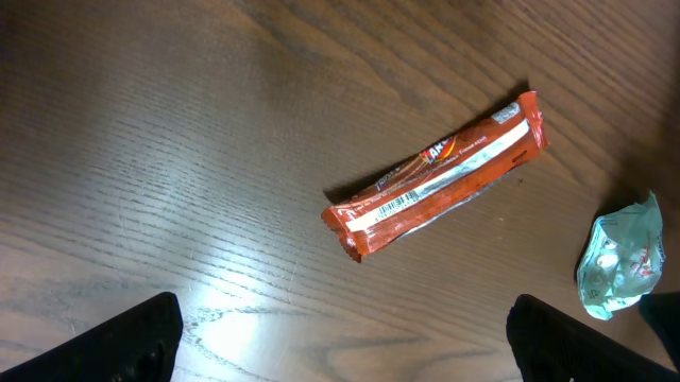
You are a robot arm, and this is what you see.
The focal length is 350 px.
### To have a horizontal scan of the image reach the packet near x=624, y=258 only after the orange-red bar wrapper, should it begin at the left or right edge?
Left

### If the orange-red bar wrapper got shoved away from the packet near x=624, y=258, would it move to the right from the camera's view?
No

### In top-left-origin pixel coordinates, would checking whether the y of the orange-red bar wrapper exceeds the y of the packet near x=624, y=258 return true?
No

